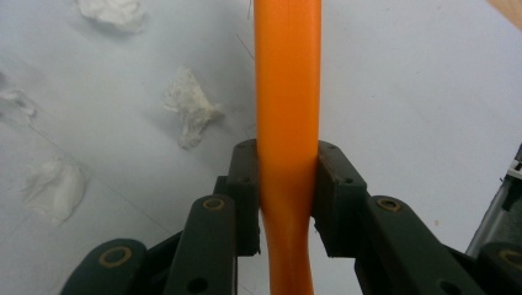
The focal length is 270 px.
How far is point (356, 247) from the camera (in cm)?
7.9
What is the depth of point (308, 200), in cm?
9.5
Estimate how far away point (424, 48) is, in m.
0.208
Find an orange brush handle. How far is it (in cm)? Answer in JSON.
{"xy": [287, 17], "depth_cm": 8.0}
